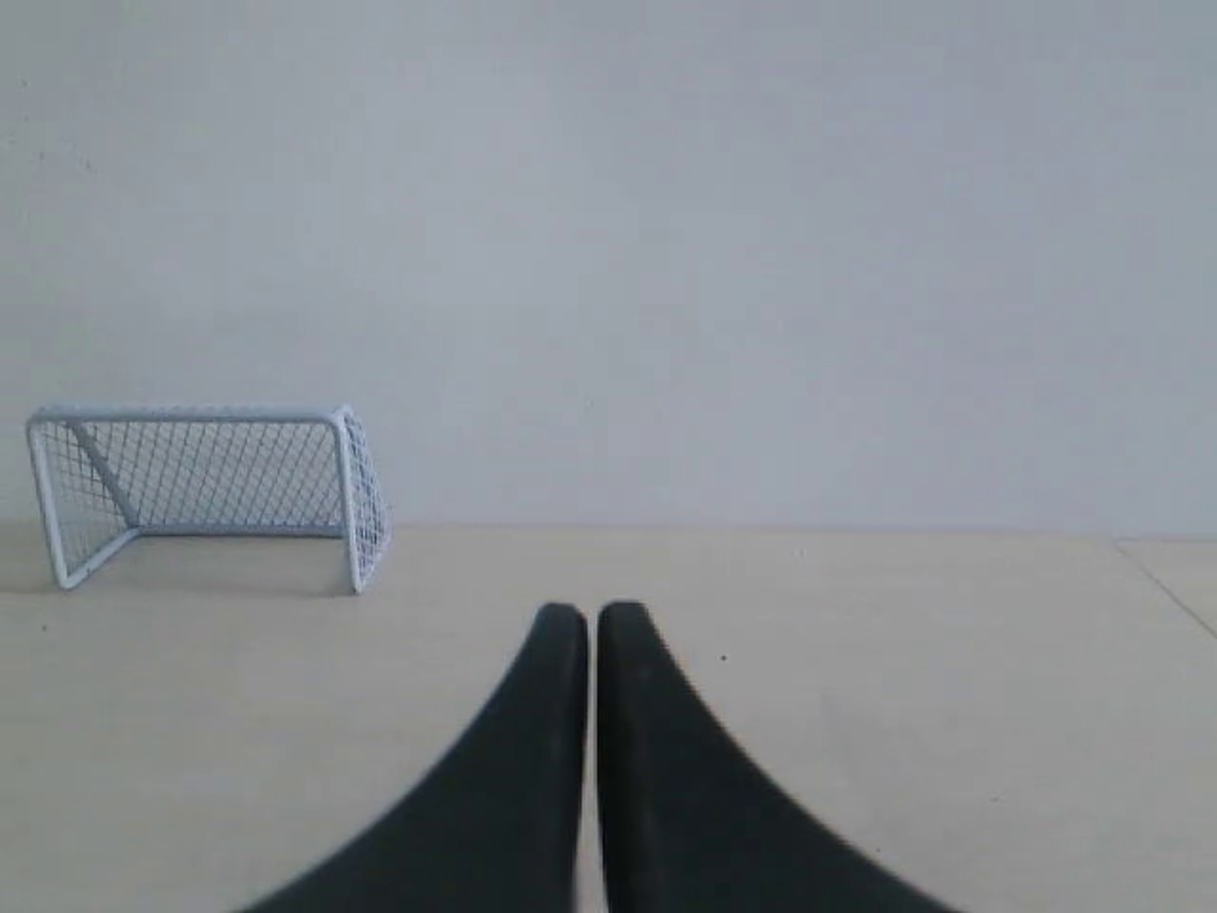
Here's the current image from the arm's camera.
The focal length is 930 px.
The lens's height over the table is 12.3 inches.
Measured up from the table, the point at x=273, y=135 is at 11.2 inches.
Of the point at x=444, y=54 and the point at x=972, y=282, the point at x=972, y=282 is lower.
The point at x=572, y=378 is 4.8 inches above the table.
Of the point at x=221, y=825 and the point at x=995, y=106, the point at x=995, y=106 is higher.
